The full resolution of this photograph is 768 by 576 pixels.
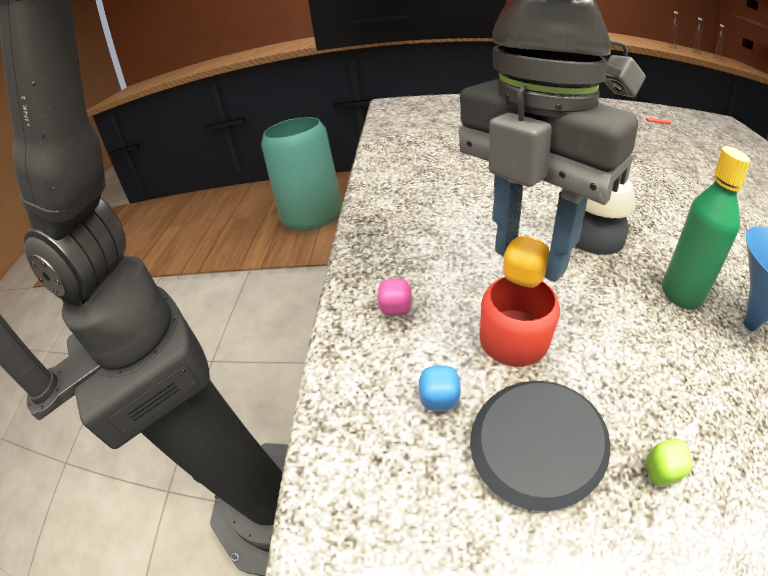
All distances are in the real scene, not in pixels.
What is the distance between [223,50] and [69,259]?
14.999 feet

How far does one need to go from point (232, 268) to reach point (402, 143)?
61.23 inches

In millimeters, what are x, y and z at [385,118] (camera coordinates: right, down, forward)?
(3, -393, 868)

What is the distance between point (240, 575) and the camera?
93.0 cm

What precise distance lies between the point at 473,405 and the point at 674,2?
537.3cm

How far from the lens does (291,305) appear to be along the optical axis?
70.40 inches

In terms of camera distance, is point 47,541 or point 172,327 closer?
point 172,327

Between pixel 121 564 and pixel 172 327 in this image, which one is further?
pixel 121 564

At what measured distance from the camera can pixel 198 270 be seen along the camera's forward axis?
6.757ft

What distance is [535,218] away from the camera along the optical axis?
511 millimetres

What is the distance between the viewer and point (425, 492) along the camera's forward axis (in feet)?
0.882

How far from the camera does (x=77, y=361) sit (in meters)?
0.483

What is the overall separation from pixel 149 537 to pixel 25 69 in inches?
54.98

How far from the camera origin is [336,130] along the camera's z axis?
99.22 inches

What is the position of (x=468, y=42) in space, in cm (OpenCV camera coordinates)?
(51.2, -148.9, 206.6)

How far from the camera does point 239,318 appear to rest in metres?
1.760

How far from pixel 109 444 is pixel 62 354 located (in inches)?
72.93

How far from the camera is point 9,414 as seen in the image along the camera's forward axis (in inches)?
54.45

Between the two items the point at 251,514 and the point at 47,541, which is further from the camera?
the point at 47,541

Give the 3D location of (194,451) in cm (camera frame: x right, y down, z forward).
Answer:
(-33.9, 29.3, 61.8)

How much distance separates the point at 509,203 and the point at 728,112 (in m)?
3.353

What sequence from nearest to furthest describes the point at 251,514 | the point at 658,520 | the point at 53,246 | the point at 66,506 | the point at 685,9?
the point at 658,520 < the point at 53,246 < the point at 251,514 < the point at 66,506 < the point at 685,9

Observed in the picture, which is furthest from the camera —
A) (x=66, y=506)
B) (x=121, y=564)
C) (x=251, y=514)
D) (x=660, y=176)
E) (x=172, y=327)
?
(x=66, y=506)
